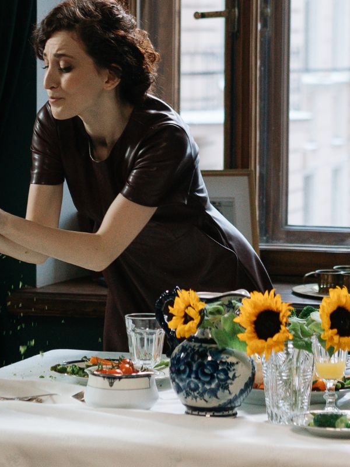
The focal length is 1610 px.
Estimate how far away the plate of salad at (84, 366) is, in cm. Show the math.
Opposite edges: (49, 369), (168, 372)
Real span ≈ 20.8 cm
Span in pixels = √((168 − 49)² + (372 − 369)²) = 119 px
Depth = focal length × real span / span in pixels = 1610 × 20.8 / 119 = 281.4 cm
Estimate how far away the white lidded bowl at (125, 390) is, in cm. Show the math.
Opposite edges: (84, 391), (158, 392)
Real span ≈ 11.8 cm
Span in pixels = √((158 − 84)² + (392 − 391)²) = 74 px
Depth = focal length × real span / span in pixels = 1610 × 11.8 / 74 = 256.7 cm
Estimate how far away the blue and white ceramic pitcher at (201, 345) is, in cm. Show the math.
Opposite edges: (203, 293), (203, 415)
Real span ≈ 19.2 cm
Span in pixels = 415 − 293 = 122 px
Depth = focal length × real span / span in pixels = 1610 × 19.2 / 122 = 253.4 cm
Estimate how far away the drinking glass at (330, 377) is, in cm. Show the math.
Opposite edges: (321, 344), (325, 410)
Real span ≈ 10.6 cm
Span in pixels = √((325 − 321)² + (410 − 344)²) = 66 px
Depth = focal length × real span / span in pixels = 1610 × 10.6 / 66 = 258.6 cm
